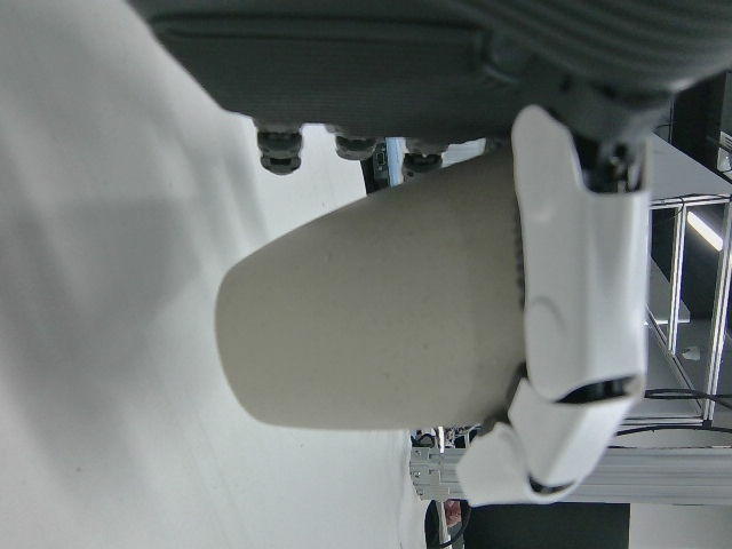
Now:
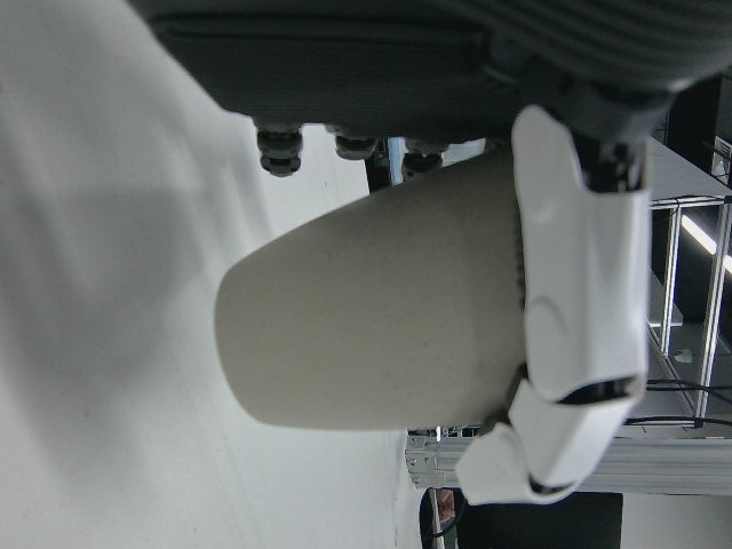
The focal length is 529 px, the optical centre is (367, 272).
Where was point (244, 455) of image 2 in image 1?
[241, 488]
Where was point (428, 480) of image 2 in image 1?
[433, 492]
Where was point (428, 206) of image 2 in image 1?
moved
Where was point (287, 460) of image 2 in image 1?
[286, 487]
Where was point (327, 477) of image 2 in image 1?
[328, 499]
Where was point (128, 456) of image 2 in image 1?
[121, 503]
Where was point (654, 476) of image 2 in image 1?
[660, 486]
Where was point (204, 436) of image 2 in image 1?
[199, 473]
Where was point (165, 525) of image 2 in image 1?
out of view
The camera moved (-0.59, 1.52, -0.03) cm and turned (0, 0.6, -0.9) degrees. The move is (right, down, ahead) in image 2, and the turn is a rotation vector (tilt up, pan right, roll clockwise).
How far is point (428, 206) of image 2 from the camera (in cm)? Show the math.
Same point in image 1: it moved, so can't triangulate
Estimated depth ≈ 11.3 cm
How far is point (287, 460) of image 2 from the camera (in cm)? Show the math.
Same point in image 1: (286, 487)
Lens distortion: small
Corrected for the turn = (286, 487) rotated by (0, -0.6, 0.9) degrees = (277, 486)
Parallax in y = 486 − 460 = 26 px
Pixels from centre = 486 − 272 = 214 px
Depth = (focal length × move down − pixels from centre × move ahead) / parallax = (529 × 1.52 − 214 × (-0.03)) / 26 = (804.08 − (-6.42)) / 26 = 810.5 / 26 = 31.2 cm
